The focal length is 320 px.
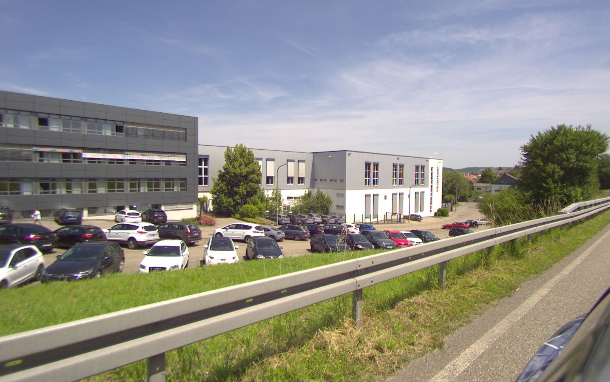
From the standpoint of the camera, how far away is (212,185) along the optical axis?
5585 centimetres

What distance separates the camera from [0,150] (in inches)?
1217

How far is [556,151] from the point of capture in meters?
38.8

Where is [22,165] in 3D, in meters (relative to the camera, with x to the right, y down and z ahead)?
(-28.11, -2.10, 31.80)

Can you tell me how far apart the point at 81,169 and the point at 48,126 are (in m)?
5.07

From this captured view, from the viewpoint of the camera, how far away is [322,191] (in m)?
70.0

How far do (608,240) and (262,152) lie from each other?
2228 inches

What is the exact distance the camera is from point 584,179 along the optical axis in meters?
39.2

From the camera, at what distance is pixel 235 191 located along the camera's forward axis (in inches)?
1933

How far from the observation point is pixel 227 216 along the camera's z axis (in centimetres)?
5013

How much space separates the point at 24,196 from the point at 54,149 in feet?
17.7

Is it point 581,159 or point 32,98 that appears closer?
point 32,98

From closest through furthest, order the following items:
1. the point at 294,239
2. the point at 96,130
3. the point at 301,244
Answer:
the point at 301,244, the point at 294,239, the point at 96,130

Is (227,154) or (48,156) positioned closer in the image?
(48,156)

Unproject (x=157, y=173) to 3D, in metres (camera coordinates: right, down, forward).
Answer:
(-18.34, -1.77, 40.43)

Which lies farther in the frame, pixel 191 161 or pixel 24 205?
pixel 191 161

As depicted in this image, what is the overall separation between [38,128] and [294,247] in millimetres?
31372

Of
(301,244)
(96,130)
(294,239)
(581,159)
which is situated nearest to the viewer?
(301,244)

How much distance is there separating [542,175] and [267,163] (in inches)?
1735

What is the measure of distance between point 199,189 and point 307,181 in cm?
2535

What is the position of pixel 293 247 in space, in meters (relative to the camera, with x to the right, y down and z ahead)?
(-0.65, 4.82, 26.32)

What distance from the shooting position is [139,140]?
38877mm

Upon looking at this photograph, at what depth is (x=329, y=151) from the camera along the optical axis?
68.3m
